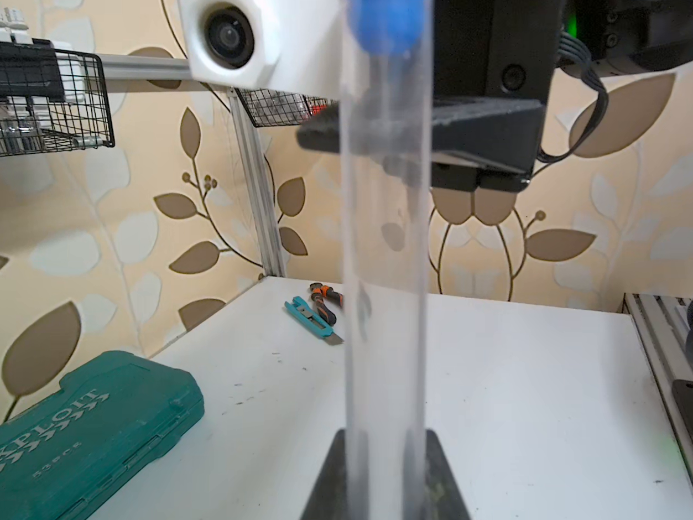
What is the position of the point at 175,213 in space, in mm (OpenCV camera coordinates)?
(-300, -79, 697)

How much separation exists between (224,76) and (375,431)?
15.3 centimetres

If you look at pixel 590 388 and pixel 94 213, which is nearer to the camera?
pixel 590 388

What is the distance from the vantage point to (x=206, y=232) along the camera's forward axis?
29.94 inches

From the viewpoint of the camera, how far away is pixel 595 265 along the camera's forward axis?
1.937 feet

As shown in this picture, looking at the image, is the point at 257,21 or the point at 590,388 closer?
the point at 257,21

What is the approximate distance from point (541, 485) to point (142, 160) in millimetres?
689

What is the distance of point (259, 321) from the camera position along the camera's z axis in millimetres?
687

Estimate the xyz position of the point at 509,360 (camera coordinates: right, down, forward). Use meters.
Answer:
(0.223, 0.127, 0.488)

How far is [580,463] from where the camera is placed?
1.135 feet

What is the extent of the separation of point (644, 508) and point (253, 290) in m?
0.684

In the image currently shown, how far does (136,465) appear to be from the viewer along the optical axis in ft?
1.397

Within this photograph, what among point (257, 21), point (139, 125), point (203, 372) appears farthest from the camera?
point (139, 125)

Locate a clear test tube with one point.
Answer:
[386, 252]

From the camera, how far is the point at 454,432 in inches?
15.91

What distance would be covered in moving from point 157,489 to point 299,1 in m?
0.444

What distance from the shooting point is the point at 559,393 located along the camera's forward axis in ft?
1.389

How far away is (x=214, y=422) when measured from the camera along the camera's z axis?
0.484 meters
